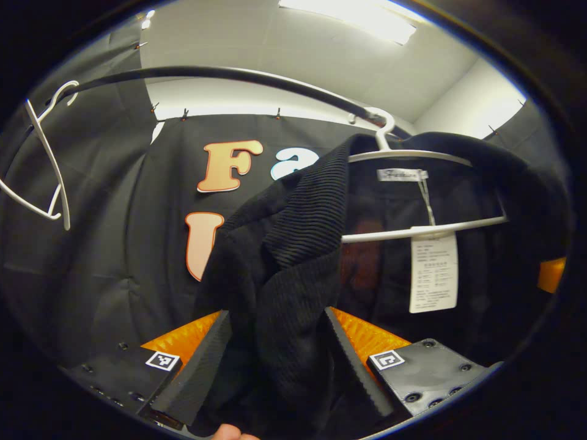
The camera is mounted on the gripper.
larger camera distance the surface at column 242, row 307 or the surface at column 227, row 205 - the surface at column 227, row 205
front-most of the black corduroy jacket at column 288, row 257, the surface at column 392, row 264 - the black corduroy jacket at column 288, row 257
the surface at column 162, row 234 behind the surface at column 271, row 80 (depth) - 0.530 m
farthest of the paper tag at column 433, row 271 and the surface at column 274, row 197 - the surface at column 274, row 197
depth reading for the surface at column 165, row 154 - 0.819 m
